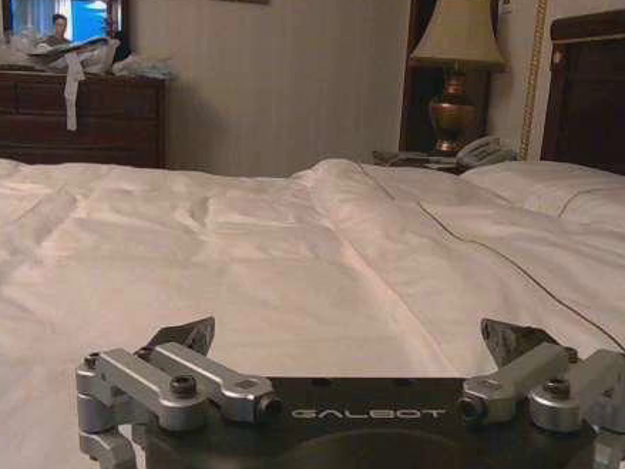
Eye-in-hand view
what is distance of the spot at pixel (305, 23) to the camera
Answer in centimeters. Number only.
363.3
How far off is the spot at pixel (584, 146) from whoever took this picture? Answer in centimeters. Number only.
196.4
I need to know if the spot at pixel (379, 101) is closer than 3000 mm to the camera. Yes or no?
no
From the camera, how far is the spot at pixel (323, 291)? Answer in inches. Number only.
32.1
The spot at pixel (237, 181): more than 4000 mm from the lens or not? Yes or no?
no
